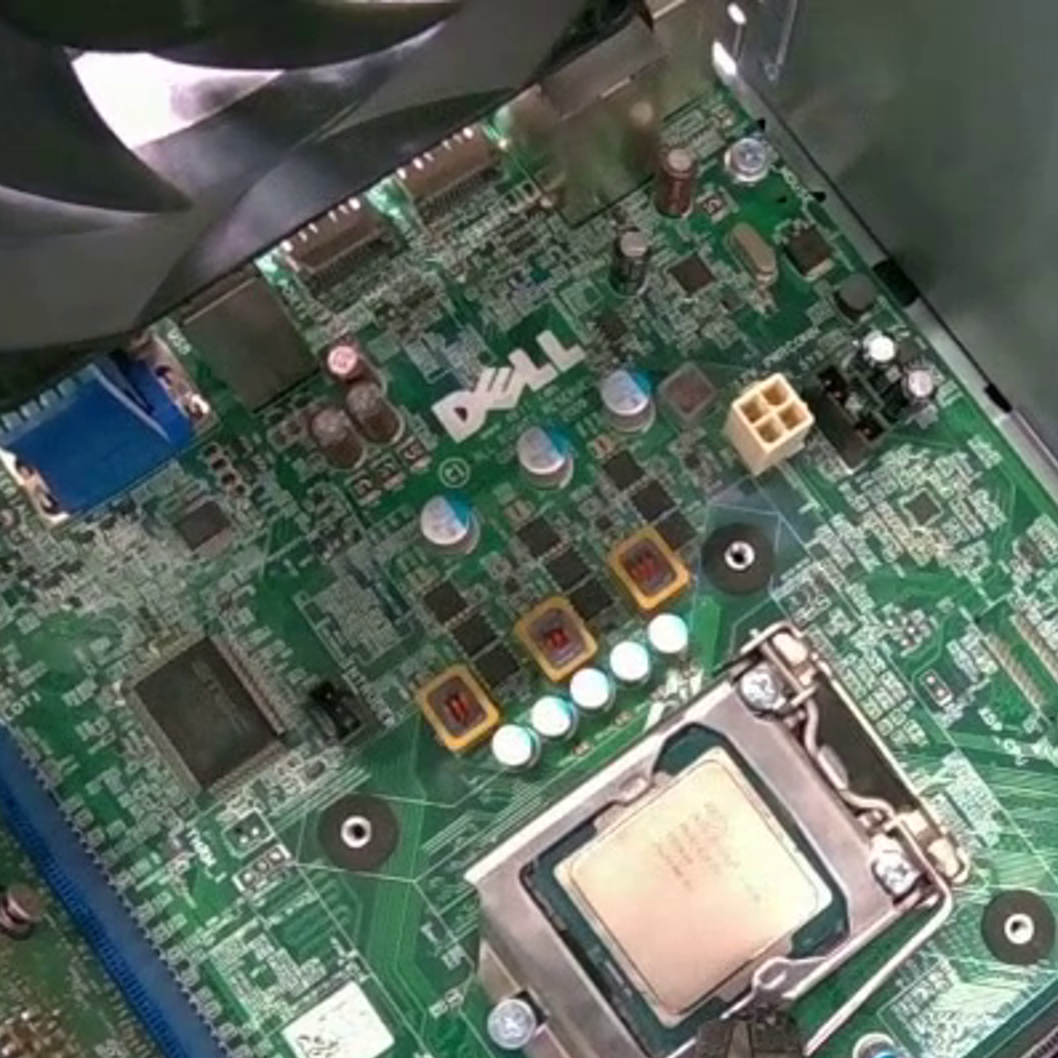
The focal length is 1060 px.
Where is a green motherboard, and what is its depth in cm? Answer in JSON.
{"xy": [281, 566], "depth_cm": 17.2}
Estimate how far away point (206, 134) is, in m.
0.124
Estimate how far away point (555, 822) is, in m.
0.165
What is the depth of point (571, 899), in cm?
16.3
